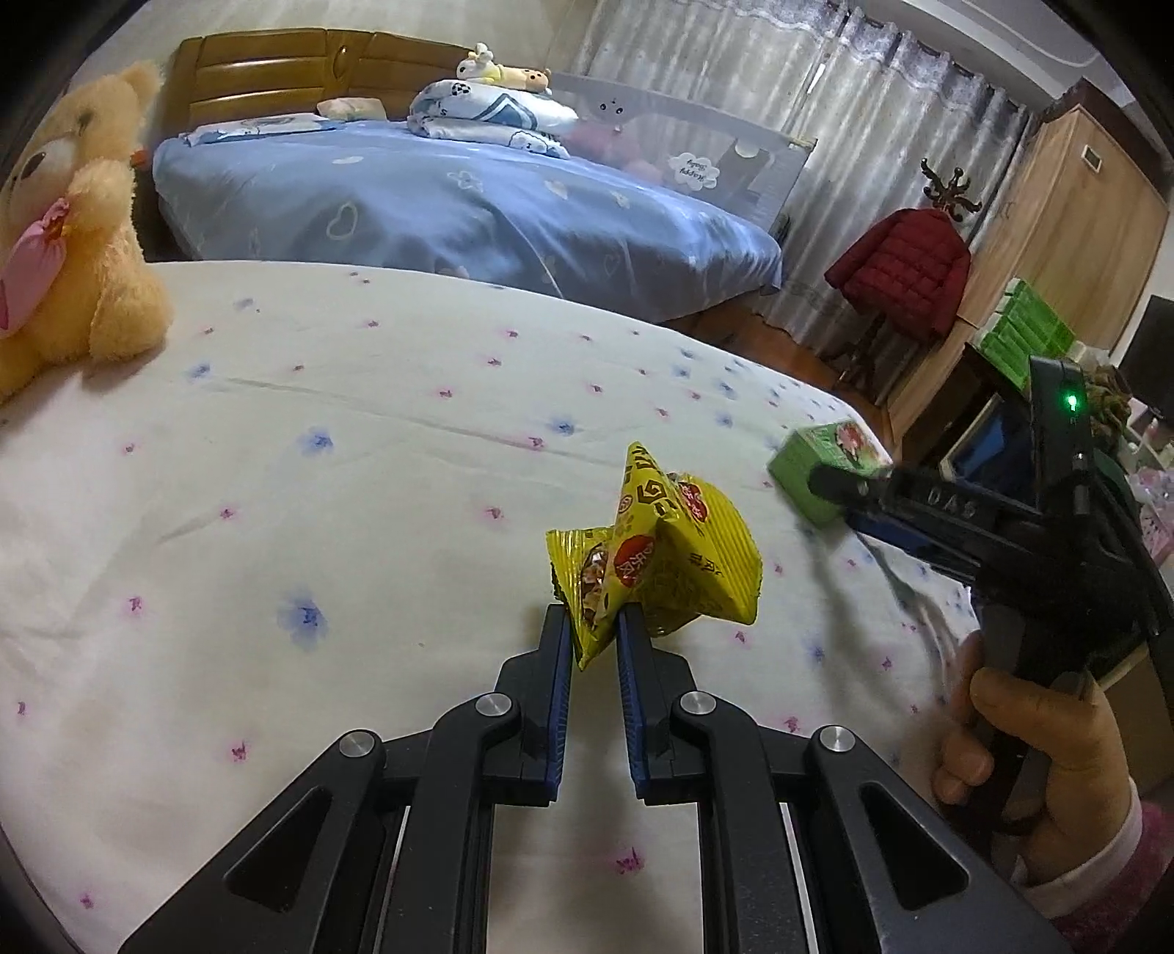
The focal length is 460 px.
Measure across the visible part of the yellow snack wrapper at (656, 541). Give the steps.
Real size: about 5.6 cm
Edges: (552, 570), (742, 519)
Size in pixels = sqrt((742 - 552)^2 + (570 - 519)^2) = 197 px
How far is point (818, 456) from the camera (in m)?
0.224
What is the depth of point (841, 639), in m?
0.180
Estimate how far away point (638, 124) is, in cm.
151.7
